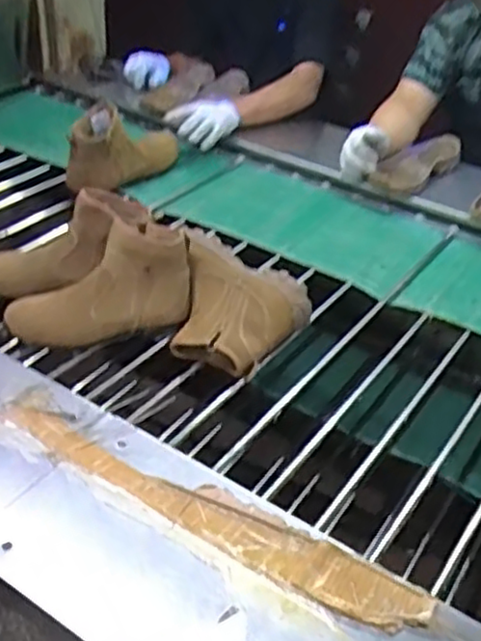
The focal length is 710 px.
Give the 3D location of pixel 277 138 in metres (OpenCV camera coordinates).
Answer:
(0.089, -0.447, 1.768)

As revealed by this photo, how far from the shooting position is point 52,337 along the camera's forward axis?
1029mm

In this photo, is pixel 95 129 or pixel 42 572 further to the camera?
pixel 95 129

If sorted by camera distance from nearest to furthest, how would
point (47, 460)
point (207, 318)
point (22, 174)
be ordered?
point (47, 460) < point (207, 318) < point (22, 174)

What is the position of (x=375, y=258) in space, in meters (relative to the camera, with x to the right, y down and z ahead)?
(0.239, -0.109, 1.278)

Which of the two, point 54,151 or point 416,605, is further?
point 54,151

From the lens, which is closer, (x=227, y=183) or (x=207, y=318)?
(x=207, y=318)

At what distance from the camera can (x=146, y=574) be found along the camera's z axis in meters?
0.707

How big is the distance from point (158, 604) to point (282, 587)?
12.4 cm

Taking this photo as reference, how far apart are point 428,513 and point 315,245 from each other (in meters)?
0.500

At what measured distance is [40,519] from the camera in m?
0.748

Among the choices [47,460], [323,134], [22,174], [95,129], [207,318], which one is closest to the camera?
[47,460]

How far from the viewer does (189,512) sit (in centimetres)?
76.6

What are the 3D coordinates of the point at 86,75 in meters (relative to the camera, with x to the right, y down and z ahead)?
(-0.403, -0.638, 1.871)

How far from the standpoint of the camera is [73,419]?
0.871m

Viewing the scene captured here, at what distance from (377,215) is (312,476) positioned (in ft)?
1.666

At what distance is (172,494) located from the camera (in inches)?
30.86

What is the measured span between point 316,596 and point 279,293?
47.1 cm

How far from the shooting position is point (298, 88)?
163.8cm

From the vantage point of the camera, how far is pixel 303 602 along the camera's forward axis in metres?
0.689

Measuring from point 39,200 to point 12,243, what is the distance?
12.8 centimetres

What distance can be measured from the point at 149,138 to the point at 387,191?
19.63 inches

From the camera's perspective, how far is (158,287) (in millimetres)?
1022
